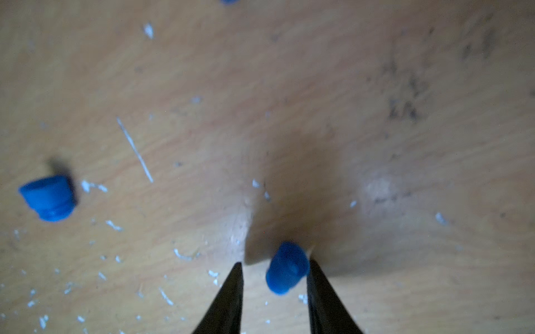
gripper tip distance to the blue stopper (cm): 2
